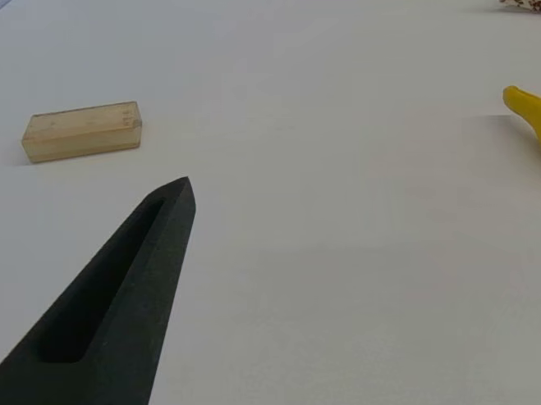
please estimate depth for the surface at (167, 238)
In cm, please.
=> 10.9 cm
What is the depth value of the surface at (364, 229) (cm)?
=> 24.7 cm
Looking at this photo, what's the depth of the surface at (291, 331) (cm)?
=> 20.8 cm
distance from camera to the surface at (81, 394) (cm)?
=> 7.2 cm
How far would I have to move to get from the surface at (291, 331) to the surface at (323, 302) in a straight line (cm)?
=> 1.8 cm
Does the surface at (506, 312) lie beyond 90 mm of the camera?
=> yes
